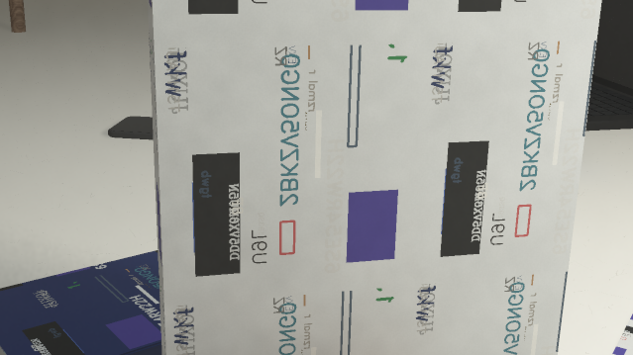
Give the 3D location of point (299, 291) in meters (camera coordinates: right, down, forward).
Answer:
(-0.008, 0.052, 0.378)

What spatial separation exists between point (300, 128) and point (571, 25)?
5.13 inches

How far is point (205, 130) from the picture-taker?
1.129ft

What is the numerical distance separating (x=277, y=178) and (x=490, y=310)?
5.15 inches

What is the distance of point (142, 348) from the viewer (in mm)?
462

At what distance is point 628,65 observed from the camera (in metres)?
1.19

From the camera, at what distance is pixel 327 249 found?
0.38m

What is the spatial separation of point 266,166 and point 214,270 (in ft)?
0.17

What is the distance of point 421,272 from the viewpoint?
390 mm

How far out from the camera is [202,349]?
1.233 feet

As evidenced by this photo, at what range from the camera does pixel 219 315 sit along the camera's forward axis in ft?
1.22

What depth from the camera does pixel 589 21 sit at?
36.9 centimetres

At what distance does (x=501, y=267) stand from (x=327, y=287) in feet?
0.29

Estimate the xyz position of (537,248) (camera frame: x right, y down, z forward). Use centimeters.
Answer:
(10.7, 3.5, 40.1)

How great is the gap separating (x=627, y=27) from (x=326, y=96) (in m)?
1.00

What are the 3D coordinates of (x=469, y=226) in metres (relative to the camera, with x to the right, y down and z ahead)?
(0.072, 0.023, 0.388)

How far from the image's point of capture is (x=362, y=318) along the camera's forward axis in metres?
0.39
